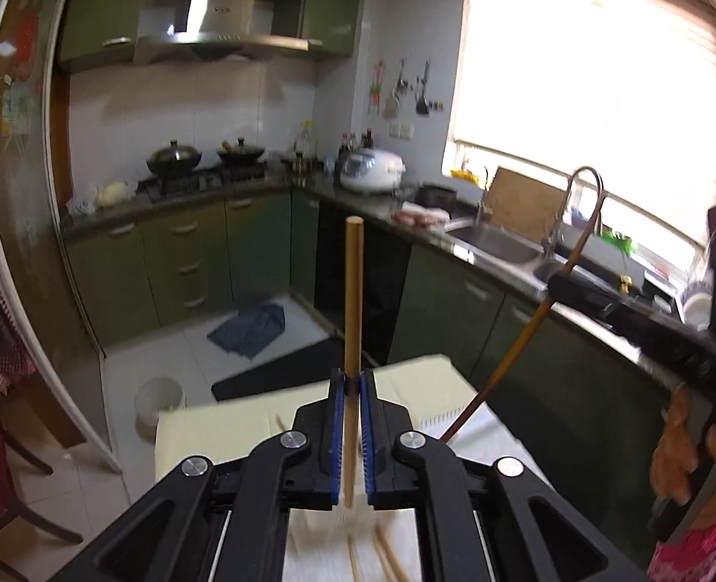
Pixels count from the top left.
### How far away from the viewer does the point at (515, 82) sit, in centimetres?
111 centimetres

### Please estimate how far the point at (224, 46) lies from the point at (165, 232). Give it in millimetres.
1050 millimetres

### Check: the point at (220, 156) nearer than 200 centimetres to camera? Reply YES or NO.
YES

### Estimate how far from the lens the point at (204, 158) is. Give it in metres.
1.74 metres

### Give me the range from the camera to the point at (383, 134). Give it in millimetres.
1782 millimetres

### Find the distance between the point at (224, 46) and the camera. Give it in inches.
46 inches

